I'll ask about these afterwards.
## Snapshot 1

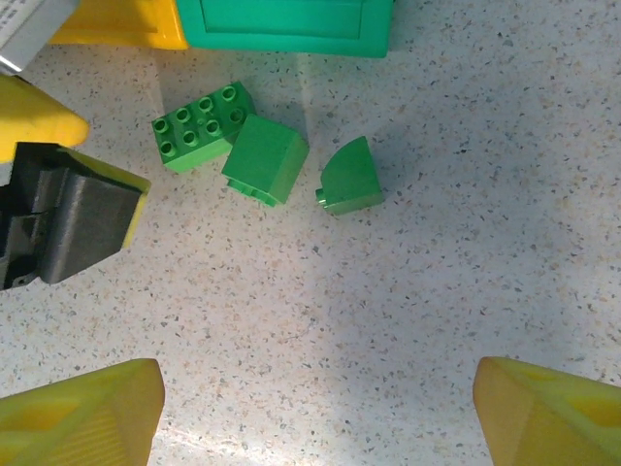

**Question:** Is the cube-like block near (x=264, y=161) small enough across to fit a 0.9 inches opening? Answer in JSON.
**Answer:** {"answer": false}

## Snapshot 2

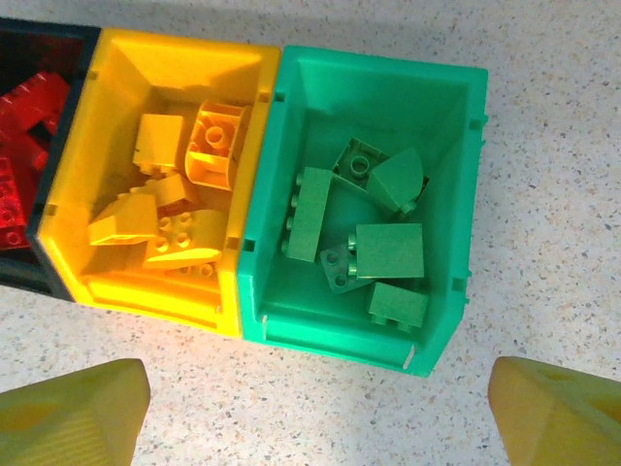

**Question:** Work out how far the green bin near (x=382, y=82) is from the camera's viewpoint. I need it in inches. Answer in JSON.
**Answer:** {"answer_in": 9.0}

